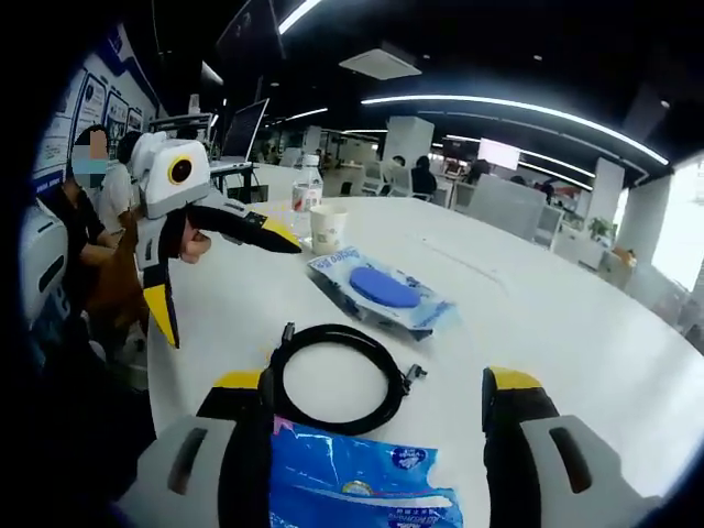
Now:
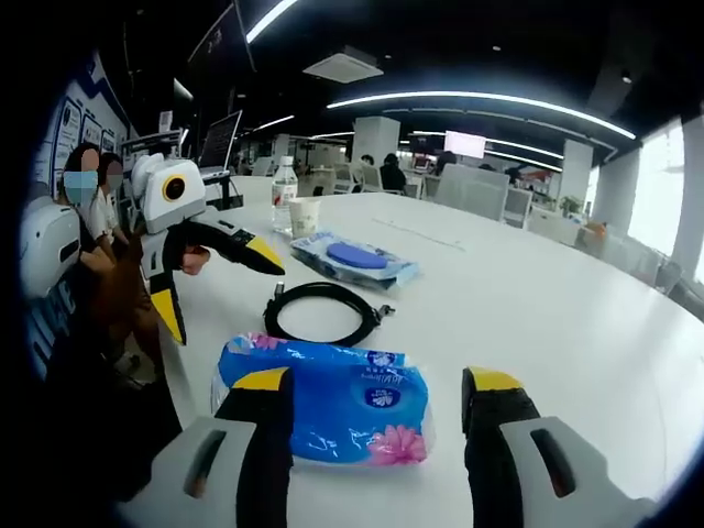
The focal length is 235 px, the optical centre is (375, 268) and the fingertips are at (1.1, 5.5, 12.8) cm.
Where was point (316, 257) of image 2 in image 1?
[337, 287]
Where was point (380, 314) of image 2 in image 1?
[409, 379]
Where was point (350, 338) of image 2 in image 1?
[372, 417]
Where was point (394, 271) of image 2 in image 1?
[428, 316]
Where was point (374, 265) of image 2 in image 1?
[405, 303]
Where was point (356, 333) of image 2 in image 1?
[380, 410]
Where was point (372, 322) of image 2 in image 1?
[399, 393]
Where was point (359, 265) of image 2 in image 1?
[387, 303]
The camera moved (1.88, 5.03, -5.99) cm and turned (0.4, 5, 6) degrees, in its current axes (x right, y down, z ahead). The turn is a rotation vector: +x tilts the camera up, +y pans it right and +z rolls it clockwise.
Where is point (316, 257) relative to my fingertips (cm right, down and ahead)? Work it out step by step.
In image 1: (337, 287)
Lens distortion: small
Without the rotation = (337, 287) rotated by (-0.4, -5, -6) degrees = (318, 294)
Shift in y = 294 − 257 = 37 px
Pixels from centre = 294 − 268 = 26 px
Depth = (focal length × move down − pixels from centre × move ahead) ÷ shift = (235 × 5.03 − 26 × (-5.99)) ÷ 37 = (1182.05 − (-155.74)) ÷ 37 = 1337.79 ÷ 37 = 36.2 cm
Right of the camera ≈ -9.3 cm
Down from the camera ≈ -1.6 cm
Offset = (right, down, depth) − fingertips = (-9.3, -1.6, 36.2) − (1.1, 5.5, 12.8) = (-10.4, -7.1, 23.4) cm
Between the fingers? no
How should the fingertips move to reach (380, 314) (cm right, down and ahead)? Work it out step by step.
In image 1: (409, 379)
Lens distortion: too large to triangulate
Depth by eye ≈ 26.1 cm
Right of the camera = (x − centre x) × depth ÷ focal length = (380 − 375) × 26.1 ÷ 235 = 0.6 cm
Down from the camera = (y − centre y) × depth ÷ focal length = (314 − 268) × 26.1 ÷ 235 = 5.1 cm
Offset = (right, down, depth) − fingertips = (0.6, 5.1, 26.1) − (1.1, 5.5, 12.8) = (-0.5, -0.4, 13.3) cm
Between the fingers? no
